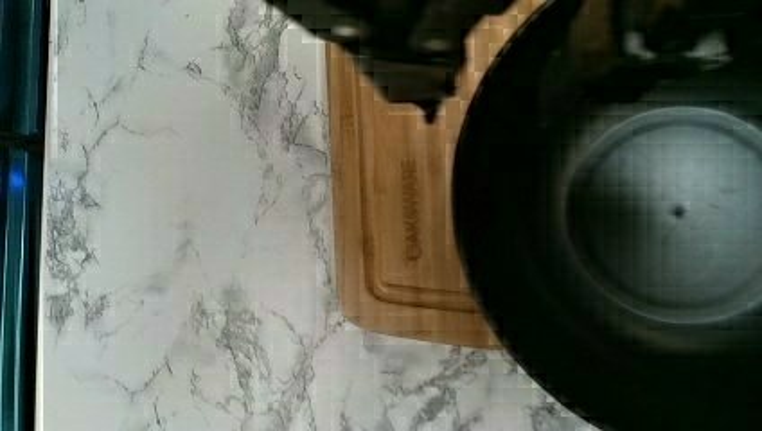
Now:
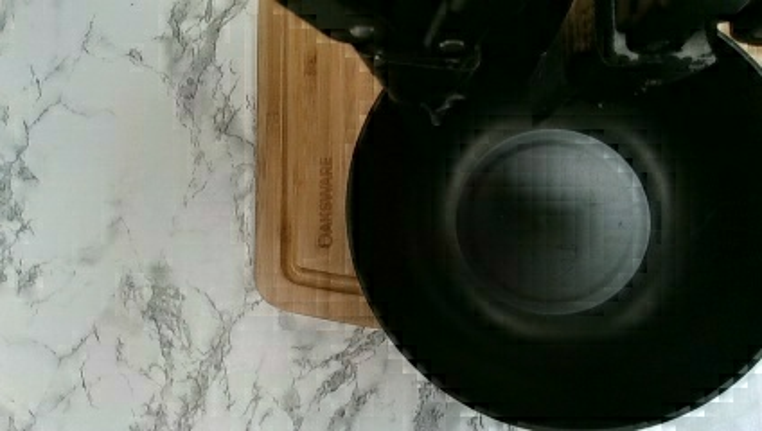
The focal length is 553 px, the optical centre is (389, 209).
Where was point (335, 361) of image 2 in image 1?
[430, 387]
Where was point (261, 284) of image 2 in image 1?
[344, 303]
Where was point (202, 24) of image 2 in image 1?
[262, 29]
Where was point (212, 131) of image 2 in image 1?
[280, 142]
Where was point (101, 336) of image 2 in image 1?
[174, 368]
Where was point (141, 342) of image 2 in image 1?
[216, 372]
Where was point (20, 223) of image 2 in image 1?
[84, 253]
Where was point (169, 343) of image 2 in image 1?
[247, 373]
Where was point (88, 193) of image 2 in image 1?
[153, 216]
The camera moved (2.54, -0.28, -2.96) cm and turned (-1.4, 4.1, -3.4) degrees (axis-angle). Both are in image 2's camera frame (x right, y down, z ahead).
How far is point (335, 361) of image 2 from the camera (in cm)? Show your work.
In image 1: (430, 387)
Lens distortion: small
With the camera's turn undone = (430, 387) rotated by (1.4, -4.1, 3.4) degrees = (380, 373)
Shift in x = 380 - 335 = 45 px
Pixels from centre = 380 - 389 = -9 px
Depth = (focal length * move right - pixels from centre * move ahead) / shift = (553 * 2.54 - (-9) * (-2.96)) / 45 = (1404.62 - 26.64) / 45 = 1377.98 / 45 = 30.6 cm
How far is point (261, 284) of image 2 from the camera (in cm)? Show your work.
In image 1: (344, 303)
Lens distortion: small
With the camera's turn undone = (344, 303) rotated by (1.4, -4.1, 3.4) degrees = (299, 286)
Shift in x = 299 - 261 = 38 px
Pixels from centre = 299 - 389 = -90 px
Depth = (focal length * move right - pixels from centre * move ahead) / shift = (553 * 2.54 - (-90) * (-2.96)) / 38 = (1404.62 - 266.4) / 38 = 1138.22 / 38 = 30.0 cm
